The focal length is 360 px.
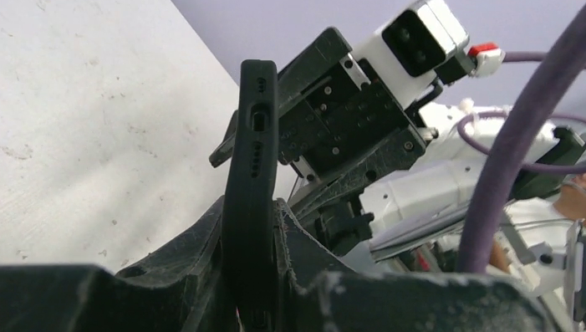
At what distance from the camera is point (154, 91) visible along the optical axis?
534mm

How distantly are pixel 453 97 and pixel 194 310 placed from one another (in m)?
0.85

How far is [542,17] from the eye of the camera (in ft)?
2.35

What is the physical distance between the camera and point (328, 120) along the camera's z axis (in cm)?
27.4

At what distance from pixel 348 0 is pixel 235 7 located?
23.8 centimetres

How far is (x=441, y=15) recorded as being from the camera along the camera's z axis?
0.23m

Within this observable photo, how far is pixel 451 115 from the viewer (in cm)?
42.5

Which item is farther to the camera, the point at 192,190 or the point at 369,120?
the point at 192,190

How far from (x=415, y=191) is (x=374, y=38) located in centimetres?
32.9

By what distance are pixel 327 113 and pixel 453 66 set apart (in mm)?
89

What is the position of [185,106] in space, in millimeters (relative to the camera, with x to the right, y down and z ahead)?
(-177, -98, 584)

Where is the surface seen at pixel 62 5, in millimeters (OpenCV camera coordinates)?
(-313, -218, 463)

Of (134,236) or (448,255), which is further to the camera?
(448,255)

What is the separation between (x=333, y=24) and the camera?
2.472ft

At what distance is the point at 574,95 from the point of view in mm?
800

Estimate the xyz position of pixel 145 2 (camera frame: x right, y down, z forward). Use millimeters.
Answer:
(-272, -303, 644)

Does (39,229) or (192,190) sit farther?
(192,190)

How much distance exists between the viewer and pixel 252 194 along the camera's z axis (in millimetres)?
88

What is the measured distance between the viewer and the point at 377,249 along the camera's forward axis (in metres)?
0.92

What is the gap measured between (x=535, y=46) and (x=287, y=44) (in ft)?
1.60

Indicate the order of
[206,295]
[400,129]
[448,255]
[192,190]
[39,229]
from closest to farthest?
[206,295]
[400,129]
[39,229]
[192,190]
[448,255]

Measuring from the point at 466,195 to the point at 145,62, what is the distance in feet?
1.71

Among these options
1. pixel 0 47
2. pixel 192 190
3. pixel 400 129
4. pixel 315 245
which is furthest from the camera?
pixel 192 190
